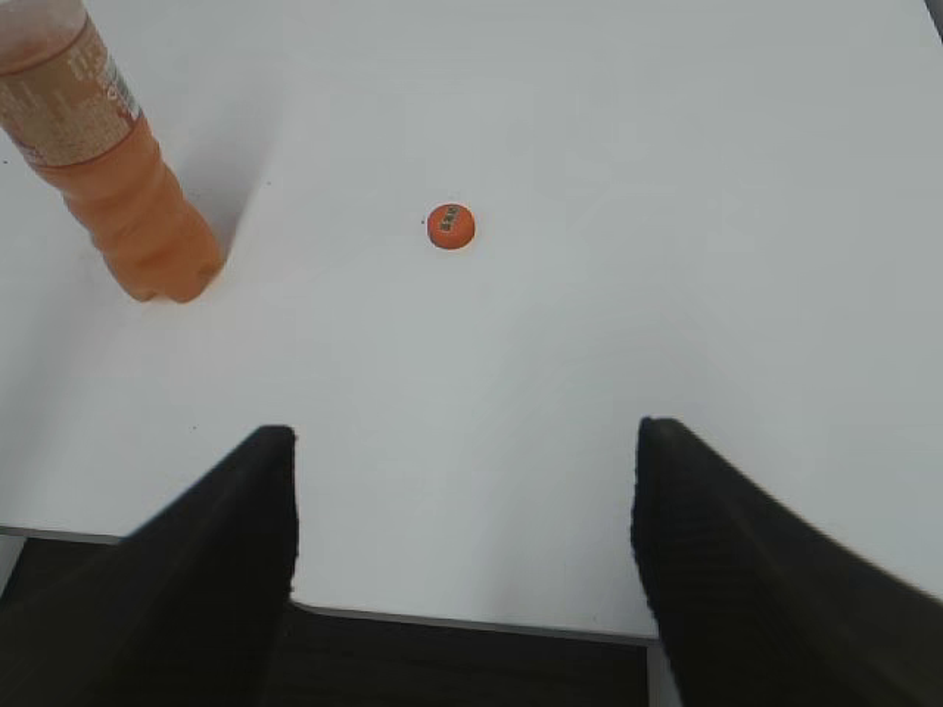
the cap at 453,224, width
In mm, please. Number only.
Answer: 30
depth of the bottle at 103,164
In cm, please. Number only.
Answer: 35.1
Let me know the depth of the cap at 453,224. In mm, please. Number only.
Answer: 445
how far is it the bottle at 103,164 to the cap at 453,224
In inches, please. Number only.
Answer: 7.5
